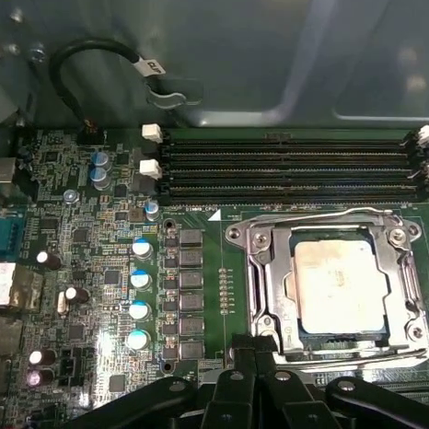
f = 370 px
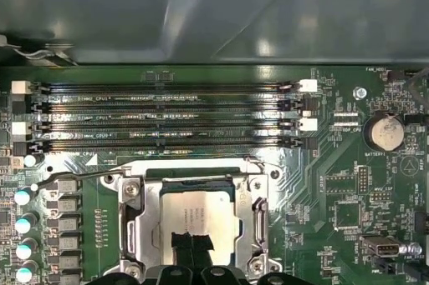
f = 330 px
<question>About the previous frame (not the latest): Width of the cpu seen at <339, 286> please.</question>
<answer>About 0.050 metres.</answer>
